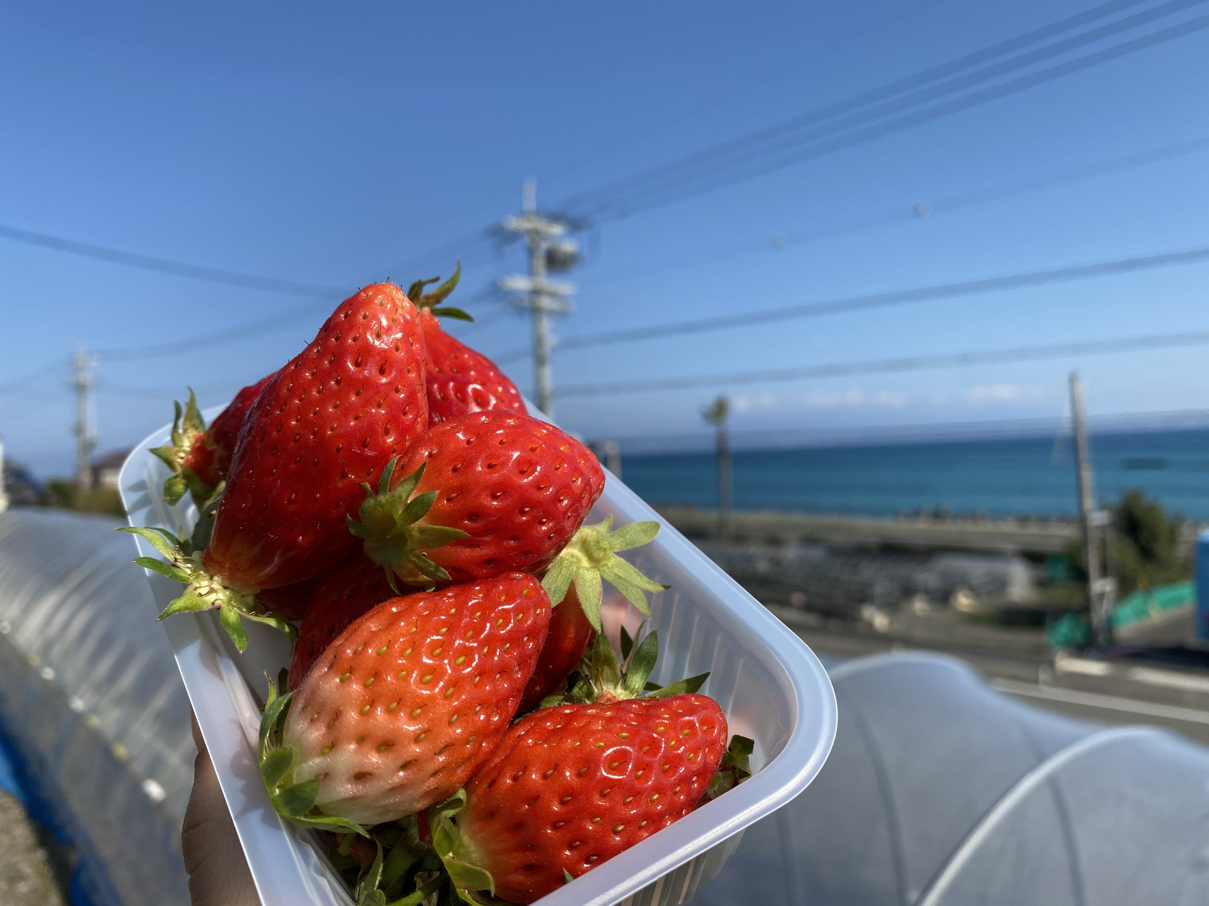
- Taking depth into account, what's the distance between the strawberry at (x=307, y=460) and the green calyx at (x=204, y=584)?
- 25 mm.
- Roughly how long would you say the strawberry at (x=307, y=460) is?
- 57 mm.
